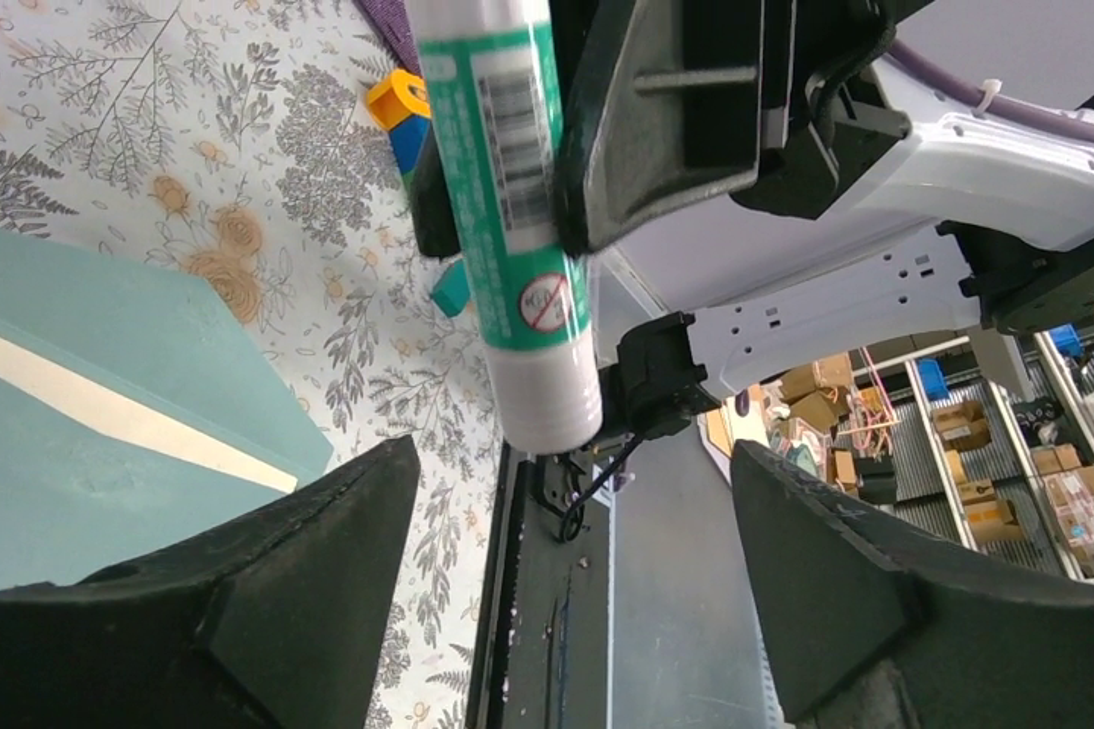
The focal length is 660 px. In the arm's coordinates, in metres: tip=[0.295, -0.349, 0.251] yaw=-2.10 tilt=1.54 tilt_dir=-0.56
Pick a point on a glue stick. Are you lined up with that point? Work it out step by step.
Glue stick: pixel (483, 38)
Where the gripper would land, going straight down: (103, 628)
Offset right in the picture ≈ -0.077 m (measured parallel to the ground, though from here the point appears right of the landing spot)
Offset up in the picture ≈ 0.014 m
Picture right, in the arm's axes = (cos(yaw), sin(yaw)) = (cos(-2.10), sin(-2.10)) = (-0.505, -0.863)
Picture up, in the arm's axes = (-sin(yaw), cos(yaw)) = (0.863, -0.505)
Move = offset right × picture right + offset up × picture up = -0.077 × (-0.505, -0.863) + 0.014 × (0.863, -0.505) = (0.051, 0.059) m
New position = tip + move = (0.295, -0.349) + (0.051, 0.059) = (0.346, -0.290) m
Distance to move = √(0.051² + 0.059²) = 0.078 m
Lined up (within 0.02 m)? 0.078 ≥ 0.02, so no
